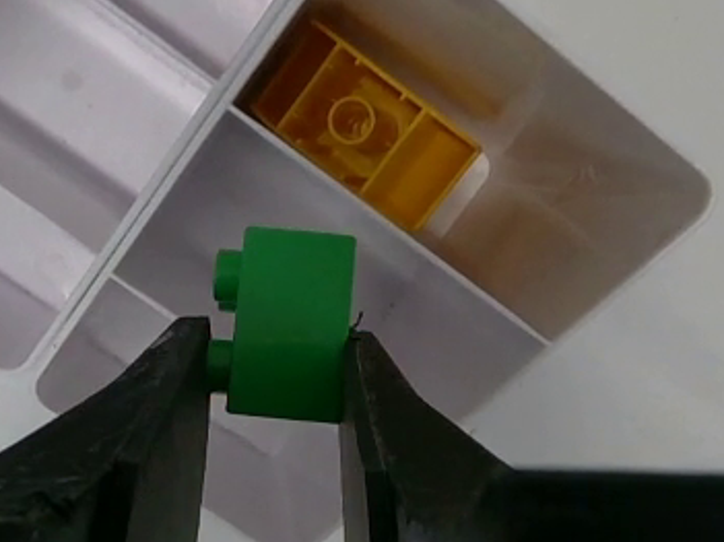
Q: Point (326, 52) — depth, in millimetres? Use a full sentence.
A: The estimated depth of point (326, 52) from the camera is 232 millimetres.
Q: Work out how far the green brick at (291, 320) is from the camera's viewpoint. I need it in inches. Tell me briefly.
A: The depth of the green brick at (291, 320) is 5.9 inches.
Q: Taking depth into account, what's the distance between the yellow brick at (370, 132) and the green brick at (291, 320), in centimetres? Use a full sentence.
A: The distance of the yellow brick at (370, 132) from the green brick at (291, 320) is about 9.3 centimetres.
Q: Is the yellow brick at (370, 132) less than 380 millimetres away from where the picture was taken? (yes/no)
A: yes
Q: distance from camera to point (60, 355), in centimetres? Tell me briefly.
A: The distance between the lens and point (60, 355) is 24.9 centimetres.
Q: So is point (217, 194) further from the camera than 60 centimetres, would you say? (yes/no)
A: no
